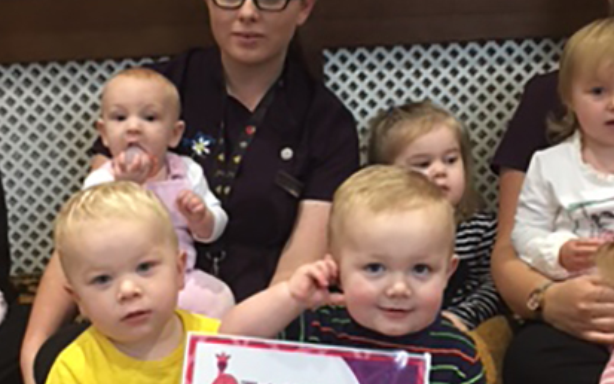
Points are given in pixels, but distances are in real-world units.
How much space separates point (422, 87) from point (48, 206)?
1075 millimetres

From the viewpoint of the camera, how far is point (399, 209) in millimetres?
1484

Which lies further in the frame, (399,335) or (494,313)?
(494,313)

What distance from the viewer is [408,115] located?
2286mm

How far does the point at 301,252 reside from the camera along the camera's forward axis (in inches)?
85.7

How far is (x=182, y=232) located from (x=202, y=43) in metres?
0.70

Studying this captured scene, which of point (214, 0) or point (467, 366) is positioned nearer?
point (467, 366)

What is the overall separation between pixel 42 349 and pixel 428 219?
85cm

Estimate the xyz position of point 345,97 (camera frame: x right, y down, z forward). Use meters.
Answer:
(0.10, -0.25, 2.73)

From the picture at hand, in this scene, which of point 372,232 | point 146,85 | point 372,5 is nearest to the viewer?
point 372,232

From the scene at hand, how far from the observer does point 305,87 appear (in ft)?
7.60

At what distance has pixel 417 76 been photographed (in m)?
2.74

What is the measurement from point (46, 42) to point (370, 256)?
4.78ft

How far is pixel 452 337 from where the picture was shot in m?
1.57

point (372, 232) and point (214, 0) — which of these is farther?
point (214, 0)

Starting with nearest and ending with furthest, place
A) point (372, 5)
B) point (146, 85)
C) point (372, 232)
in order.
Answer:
point (372, 232)
point (146, 85)
point (372, 5)

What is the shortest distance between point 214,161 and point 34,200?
0.76 m

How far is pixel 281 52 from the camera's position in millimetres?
2270

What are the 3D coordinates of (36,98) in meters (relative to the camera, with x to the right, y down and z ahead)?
(-0.72, -0.25, 2.69)

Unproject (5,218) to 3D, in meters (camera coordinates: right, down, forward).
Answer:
(-0.68, 0.06, 2.26)

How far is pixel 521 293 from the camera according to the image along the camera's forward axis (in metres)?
2.07

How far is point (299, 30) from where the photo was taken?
8.63 ft

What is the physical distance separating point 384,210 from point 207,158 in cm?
83
